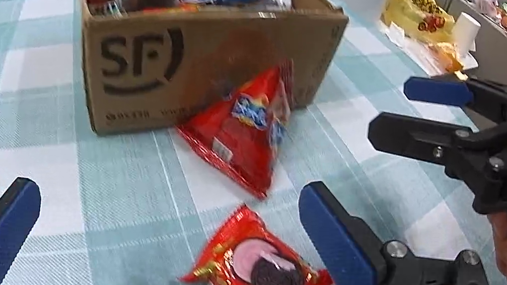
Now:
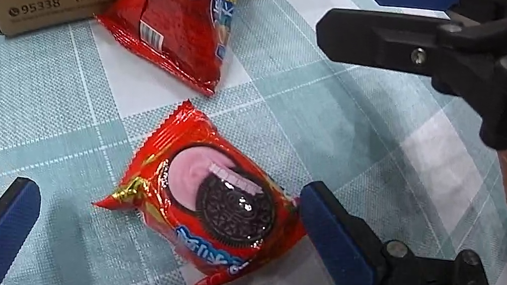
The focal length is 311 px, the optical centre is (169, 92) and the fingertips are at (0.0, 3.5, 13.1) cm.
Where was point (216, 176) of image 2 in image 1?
[264, 259]
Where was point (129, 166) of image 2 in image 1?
[204, 250]
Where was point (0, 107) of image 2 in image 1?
[99, 194]
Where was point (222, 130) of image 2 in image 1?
[269, 225]
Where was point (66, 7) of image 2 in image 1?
[152, 117]
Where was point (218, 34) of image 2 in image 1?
[272, 153]
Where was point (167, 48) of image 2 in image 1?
[234, 161]
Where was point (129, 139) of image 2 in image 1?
[204, 229]
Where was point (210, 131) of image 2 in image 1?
[261, 228]
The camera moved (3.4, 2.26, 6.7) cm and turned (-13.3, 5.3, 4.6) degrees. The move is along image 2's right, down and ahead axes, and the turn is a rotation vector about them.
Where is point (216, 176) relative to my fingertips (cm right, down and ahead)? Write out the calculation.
Same point in image 1: (264, 259)
Lens distortion: too large to triangulate
Depth: about 13.0 cm
Right of the camera = (x - centre x) * depth / focal length = (216 - 169) * 13.0 / 311 = 2.0 cm
Down from the camera = (y - centre y) * depth / focal length = (176 - 92) * 13.0 / 311 = 3.5 cm
From the fingertips = (right, down, depth) - fingertips = (2.0, 3.5, 13.0) - (0.0, 3.5, 13.1) = (2.0, 0.0, -0.1) cm
Is that point where the fingertips would close? maybe
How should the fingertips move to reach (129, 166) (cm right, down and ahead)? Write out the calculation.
Same point in image 1: (204, 250)
Lens distortion: too large to triangulate
Depth: about 15.1 cm
Right of the camera = (x - centre x) * depth / focal length = (129 - 169) * 15.1 / 311 = -1.9 cm
Down from the camera = (y - centre y) * depth / focal length = (166 - 92) * 15.1 / 311 = 3.6 cm
From the fingertips = (right, down, depth) - fingertips = (-1.9, 3.6, 15.1) - (0.0, 3.5, 13.1) = (-1.9, 0.1, 2.0) cm
Is that point where the fingertips would close? no
